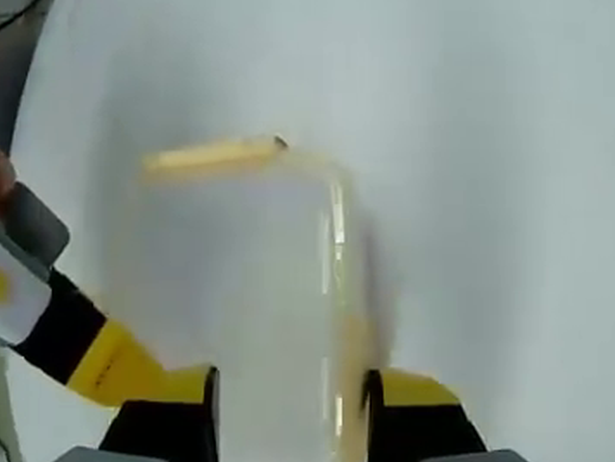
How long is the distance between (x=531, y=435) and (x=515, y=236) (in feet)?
0.39

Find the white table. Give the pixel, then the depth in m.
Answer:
(532,49), 0.169 m

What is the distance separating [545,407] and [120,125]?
0.34 m

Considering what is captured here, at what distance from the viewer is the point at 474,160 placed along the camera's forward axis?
178 millimetres

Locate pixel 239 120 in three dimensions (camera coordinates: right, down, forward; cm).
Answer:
(-4.1, -6.7, 21.3)

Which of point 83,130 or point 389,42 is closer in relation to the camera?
point 389,42

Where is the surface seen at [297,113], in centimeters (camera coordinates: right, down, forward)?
(-0.5, -6.8, 20.3)

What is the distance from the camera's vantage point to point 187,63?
0.23 metres

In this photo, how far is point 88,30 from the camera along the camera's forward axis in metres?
0.26

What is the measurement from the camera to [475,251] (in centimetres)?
17.6

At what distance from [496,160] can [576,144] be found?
54mm

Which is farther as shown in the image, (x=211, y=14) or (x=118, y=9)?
(x=118, y=9)

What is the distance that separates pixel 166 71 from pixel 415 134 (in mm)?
175

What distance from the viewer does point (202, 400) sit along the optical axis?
0.09 meters

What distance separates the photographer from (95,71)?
25.1 centimetres

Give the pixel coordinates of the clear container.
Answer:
(247, 345)

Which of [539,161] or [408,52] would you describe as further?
[408,52]

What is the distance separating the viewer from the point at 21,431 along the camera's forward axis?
0.869ft

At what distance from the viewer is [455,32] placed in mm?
182
